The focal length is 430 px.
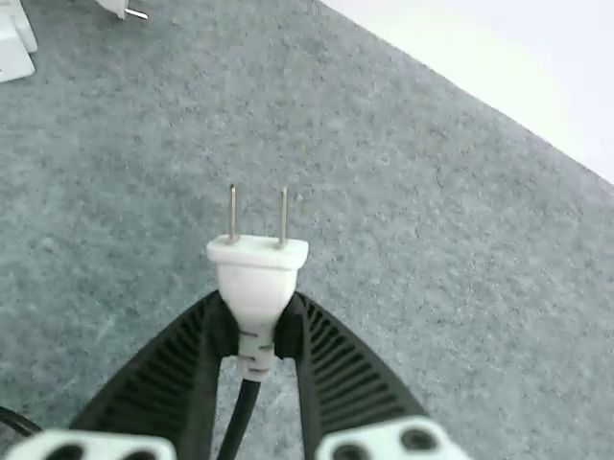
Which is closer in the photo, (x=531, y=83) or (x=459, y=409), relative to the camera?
(x=459, y=409)

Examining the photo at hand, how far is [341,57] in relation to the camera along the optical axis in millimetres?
395

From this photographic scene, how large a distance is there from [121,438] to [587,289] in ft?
1.090

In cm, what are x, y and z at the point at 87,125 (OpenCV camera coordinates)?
(-14.2, -6.7, 29.1)

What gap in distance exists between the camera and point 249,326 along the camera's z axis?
0.412 ft

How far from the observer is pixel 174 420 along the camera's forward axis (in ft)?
0.267

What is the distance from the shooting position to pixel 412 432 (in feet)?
0.255

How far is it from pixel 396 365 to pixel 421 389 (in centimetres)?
1.8

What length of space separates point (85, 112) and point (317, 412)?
28.1 cm

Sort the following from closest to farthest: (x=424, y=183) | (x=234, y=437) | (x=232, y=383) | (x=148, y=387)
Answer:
(x=148, y=387)
(x=234, y=437)
(x=232, y=383)
(x=424, y=183)

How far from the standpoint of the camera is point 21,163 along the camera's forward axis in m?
0.262

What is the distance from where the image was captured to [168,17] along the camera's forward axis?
1.215 ft

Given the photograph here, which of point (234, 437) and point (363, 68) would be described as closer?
point (234, 437)

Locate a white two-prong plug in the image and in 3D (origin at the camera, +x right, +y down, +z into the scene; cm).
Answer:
(256, 267), at (-1.2, 1.1, 11.7)

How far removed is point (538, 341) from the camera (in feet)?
0.912

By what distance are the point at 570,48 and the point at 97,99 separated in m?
0.369

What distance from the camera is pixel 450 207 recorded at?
0.327 metres

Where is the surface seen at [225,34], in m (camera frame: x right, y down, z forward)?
(-0.065, -0.167, 0.379)
